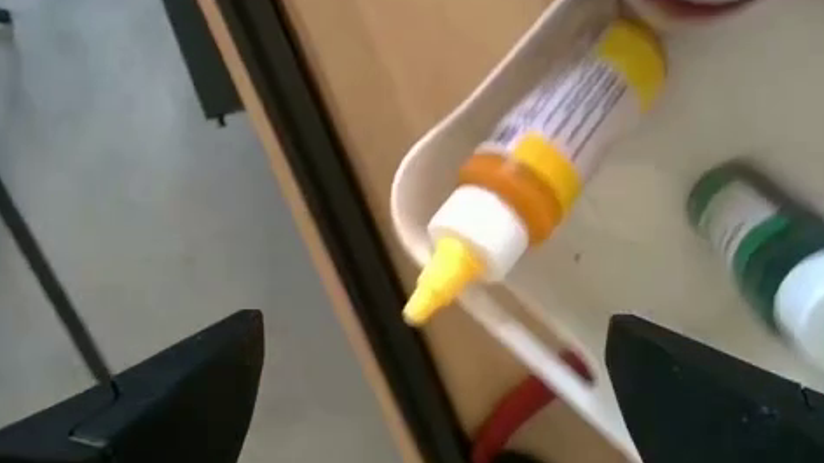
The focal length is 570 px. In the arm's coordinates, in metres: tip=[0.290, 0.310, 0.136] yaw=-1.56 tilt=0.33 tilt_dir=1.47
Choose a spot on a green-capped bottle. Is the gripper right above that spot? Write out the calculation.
Green-capped bottle: pixel (812, 283)
Where the gripper would land: (478, 252)
Error right in the image ≈ 0.077 m
Error up in the image ≈ 0.003 m
Image right, in the arm's axes = (cos(yaw), sin(yaw)) = (cos(-1.56), sin(-1.56)) = (0.011, -1.000)
Image up, in the arm's axes = (-sin(yaw), cos(yaw)) = (1.000, 0.011)
Move = error right × image right + error up × image up = 0.077 × (0.011, -1.000) + 0.003 × (1.000, 0.011) = (0.004, -0.077) m
New position = tip + move = (0.290, 0.310) + (0.004, -0.077) = (0.294, 0.233) m
Distance to move = √(0.004² + (-0.077)²) = 0.077 m
Lined up (within 0.02 m)? 0.077 ≥ 0.02, so no
